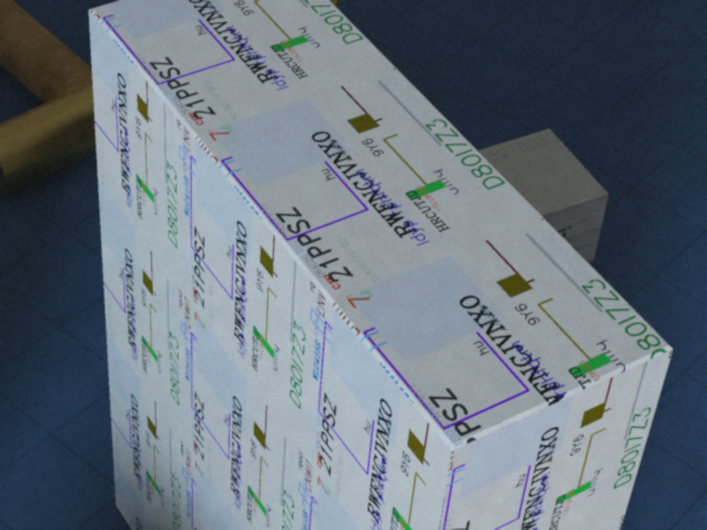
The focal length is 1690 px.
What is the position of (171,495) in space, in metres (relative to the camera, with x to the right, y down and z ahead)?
(-0.056, 0.071, 0.521)

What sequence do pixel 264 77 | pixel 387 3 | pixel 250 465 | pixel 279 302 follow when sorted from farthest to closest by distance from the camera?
pixel 387 3
pixel 250 465
pixel 264 77
pixel 279 302

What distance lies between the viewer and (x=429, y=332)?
1.188 ft

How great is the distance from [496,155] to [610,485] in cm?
29.6

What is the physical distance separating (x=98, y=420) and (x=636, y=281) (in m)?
0.223

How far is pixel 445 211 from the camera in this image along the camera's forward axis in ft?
1.279

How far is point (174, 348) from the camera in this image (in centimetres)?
47.0

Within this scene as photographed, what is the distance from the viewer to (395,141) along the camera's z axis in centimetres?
40.6

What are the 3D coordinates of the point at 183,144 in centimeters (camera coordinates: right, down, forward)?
(-4.1, -2.9, 41.1)

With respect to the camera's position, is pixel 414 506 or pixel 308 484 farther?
pixel 308 484

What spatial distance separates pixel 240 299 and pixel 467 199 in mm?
62

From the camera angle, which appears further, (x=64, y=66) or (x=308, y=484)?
(x=64, y=66)

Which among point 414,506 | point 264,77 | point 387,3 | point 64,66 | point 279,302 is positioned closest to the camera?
point 414,506

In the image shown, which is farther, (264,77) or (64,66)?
(64,66)

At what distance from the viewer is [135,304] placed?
1.599 ft

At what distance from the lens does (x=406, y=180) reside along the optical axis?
0.397m

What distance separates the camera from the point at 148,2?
440mm

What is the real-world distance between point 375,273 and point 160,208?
8.9 cm

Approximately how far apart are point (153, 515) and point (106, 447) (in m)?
0.062

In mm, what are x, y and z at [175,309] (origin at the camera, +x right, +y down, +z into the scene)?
(-48, 12, 458)

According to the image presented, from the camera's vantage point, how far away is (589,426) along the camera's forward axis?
0.366m

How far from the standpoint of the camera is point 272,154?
0.400 metres

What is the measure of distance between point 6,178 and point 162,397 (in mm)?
212
